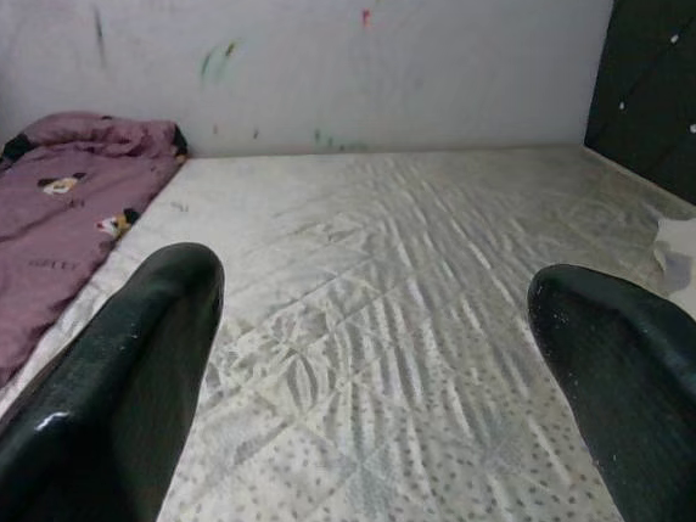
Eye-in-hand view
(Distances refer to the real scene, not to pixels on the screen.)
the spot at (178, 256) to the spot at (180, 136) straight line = 1447 mm
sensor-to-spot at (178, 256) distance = 91 mm
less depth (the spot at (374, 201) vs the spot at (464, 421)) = the spot at (464, 421)
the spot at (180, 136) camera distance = 1422 mm
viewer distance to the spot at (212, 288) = 95 mm
